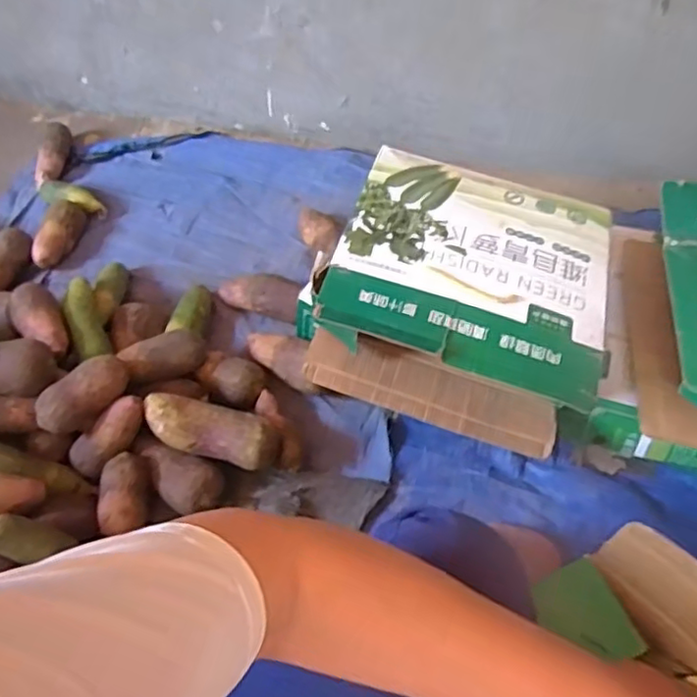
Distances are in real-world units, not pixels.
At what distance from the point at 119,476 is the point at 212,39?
2.937ft

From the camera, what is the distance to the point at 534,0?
1052mm

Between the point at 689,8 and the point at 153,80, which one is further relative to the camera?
the point at 153,80

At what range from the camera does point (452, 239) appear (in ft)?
2.769

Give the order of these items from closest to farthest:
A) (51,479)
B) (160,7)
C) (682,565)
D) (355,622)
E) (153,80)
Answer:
(355,622) → (682,565) → (51,479) → (160,7) → (153,80)

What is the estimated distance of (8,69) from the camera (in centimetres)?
130.7

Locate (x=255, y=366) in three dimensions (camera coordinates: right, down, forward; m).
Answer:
(-0.145, 0.027, 0.958)

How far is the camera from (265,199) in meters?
1.260

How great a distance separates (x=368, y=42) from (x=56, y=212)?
2.242 feet

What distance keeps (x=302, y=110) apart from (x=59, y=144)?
542 mm

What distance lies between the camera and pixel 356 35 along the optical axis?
115.0 cm

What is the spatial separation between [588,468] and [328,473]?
0.381 m

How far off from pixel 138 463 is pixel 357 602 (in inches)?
23.68

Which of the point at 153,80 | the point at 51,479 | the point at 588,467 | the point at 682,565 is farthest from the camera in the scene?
the point at 153,80

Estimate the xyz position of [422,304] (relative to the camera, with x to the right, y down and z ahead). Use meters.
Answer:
(0.089, -0.056, 0.782)

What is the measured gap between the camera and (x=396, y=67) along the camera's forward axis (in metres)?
1.189

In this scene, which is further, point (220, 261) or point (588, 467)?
point (220, 261)

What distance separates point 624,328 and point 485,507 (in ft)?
1.097

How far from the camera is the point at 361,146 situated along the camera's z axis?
4.456 feet

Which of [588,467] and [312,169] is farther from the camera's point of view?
[312,169]

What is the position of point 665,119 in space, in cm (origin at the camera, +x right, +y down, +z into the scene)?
(57.4, -42.2, 117.4)

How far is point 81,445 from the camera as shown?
87.7 centimetres

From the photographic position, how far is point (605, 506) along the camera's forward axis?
93.3 centimetres
